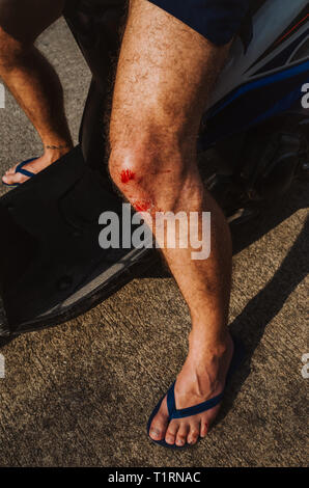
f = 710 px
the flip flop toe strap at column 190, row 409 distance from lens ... 113.7 centimetres.
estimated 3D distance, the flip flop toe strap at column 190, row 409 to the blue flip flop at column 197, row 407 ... 1.2 centimetres.
